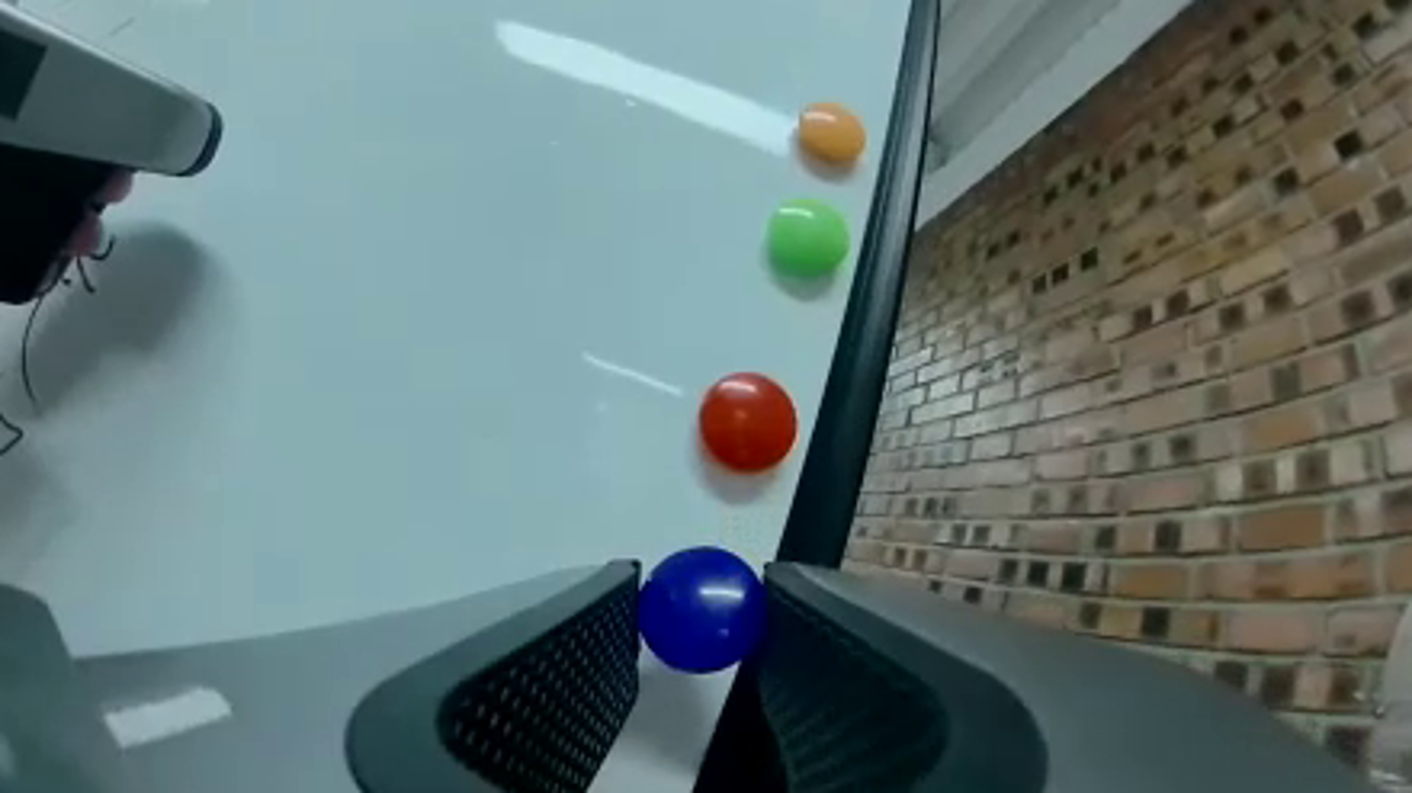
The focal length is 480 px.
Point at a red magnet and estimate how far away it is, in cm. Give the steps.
Location: (752, 425)
Opposite edges: (697, 423), (797, 423)
Apparent size = 797 - 697 = 100 px
Actual size ≈ 2.9 cm
Distance from the camera = focal length * actual size / apparent size = 480 * 2.9 / 100 = 13.9 cm
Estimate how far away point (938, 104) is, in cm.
162.5
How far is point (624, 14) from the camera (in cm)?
19.6
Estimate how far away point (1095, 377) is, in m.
0.728
